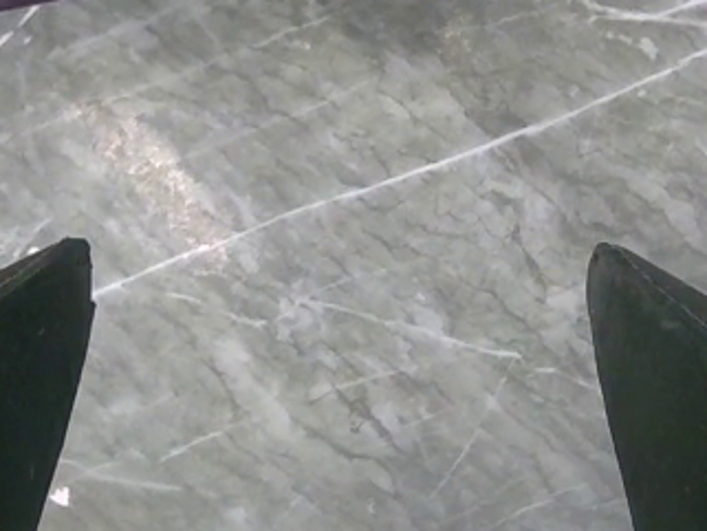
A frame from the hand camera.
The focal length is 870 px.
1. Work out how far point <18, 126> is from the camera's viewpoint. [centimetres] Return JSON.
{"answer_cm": 38.9}
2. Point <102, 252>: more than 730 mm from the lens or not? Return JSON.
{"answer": false}
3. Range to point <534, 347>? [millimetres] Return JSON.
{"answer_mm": 354}
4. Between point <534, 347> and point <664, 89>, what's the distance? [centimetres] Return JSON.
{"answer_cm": 11.5}
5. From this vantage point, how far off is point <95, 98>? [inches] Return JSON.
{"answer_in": 15.0}
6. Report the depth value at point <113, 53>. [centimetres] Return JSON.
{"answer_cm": 37.8}
